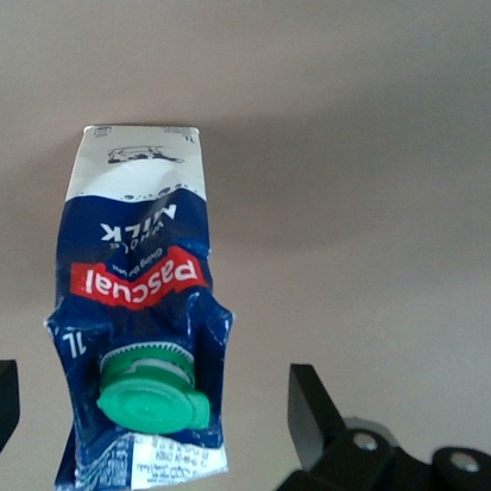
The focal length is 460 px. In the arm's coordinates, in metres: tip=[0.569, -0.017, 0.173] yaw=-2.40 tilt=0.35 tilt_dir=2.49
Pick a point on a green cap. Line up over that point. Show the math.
Green cap: at (151, 392)
Going straight down, the gripper lands at: (158, 374)
Offset right in the image ≈ -0.002 m
Offset up in the image ≈ 0.015 m (measured in the arm's xy plane; from this camera angle, the point appears below the landing spot)
Image right, in the arm's axes = (cos(yaw), sin(yaw)) = (cos(-2.40), sin(-2.40)) = (-0.737, -0.675)
Image up, in the arm's axes = (-sin(yaw), cos(yaw)) = (0.675, -0.737)
Move = offset right × image right + offset up × image up = -0.002 × (-0.737, -0.675) + 0.015 × (0.675, -0.737) = (0.012, -0.010) m
Target = tip + move = (0.569, -0.017) + (0.012, -0.010) = (0.581, -0.027) m
Distance to move = √(0.012² + (-0.010)²) = 0.016 m
Lined up to begin with (within 0.02 m)? 0.016 < 0.02, so yes
